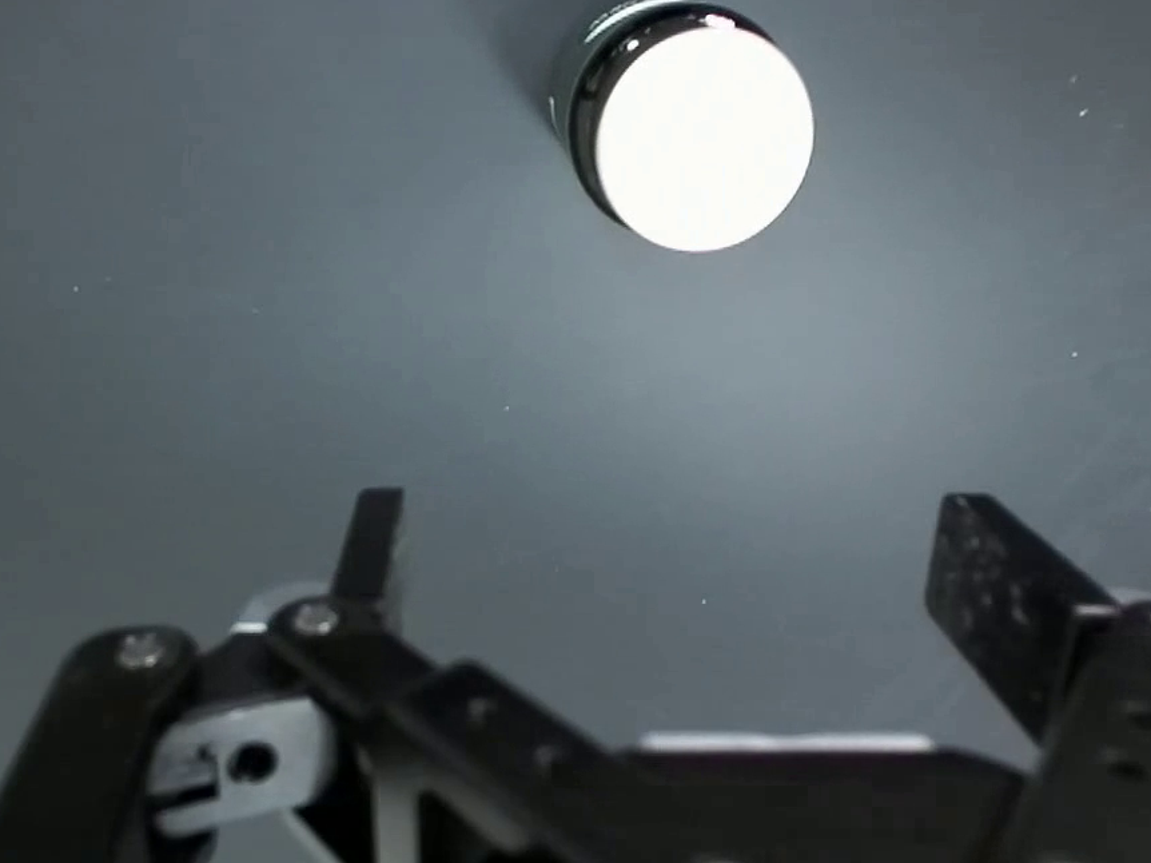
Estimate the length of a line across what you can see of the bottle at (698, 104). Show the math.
Actual size ≈ 5.8 cm
Endpoints: (597, 206), (768, 35)
Apparent size = √((768 - 597)² + (206 - 35)²) = 242 px
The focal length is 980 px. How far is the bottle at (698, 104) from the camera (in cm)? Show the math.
Distance = focal length × actual size / apparent size = 980 × 5.8 / 242 = 23.5 cm
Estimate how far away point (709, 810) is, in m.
0.080
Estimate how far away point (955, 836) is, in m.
0.085
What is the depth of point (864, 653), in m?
0.457
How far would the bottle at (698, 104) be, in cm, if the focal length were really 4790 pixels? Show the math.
Distance = focal length × actual size / apparent size = 4790 × 5.8 / 242 = 114.8 cm
